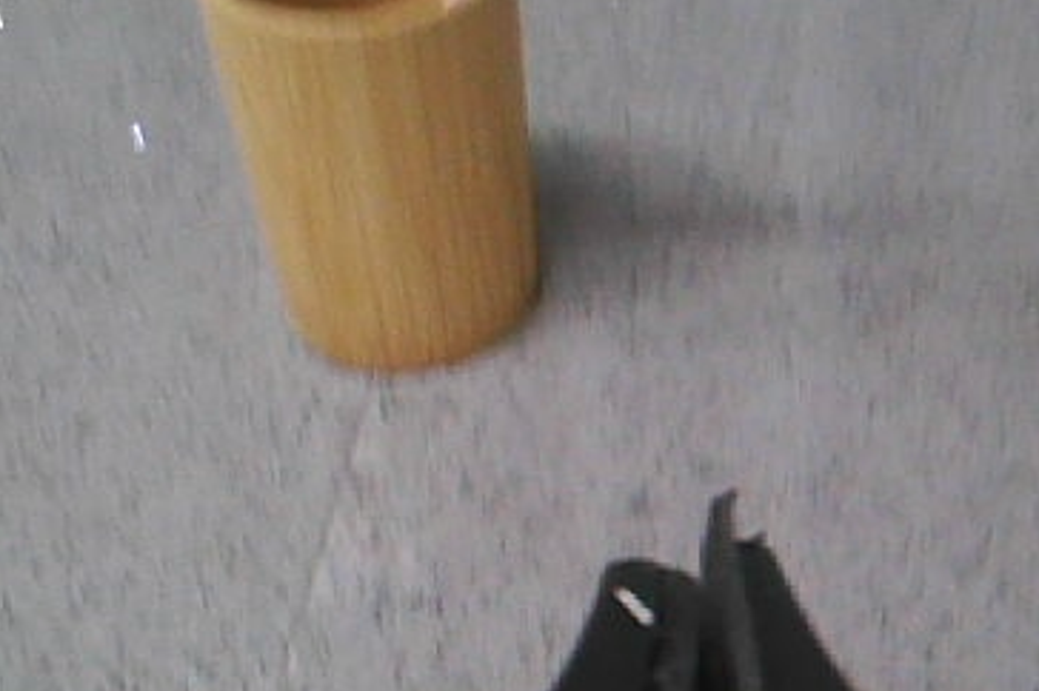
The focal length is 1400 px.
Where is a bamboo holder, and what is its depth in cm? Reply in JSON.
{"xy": [375, 98], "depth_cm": 34.5}
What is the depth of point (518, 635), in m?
0.362
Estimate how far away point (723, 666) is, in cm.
9.3
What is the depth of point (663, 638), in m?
0.097
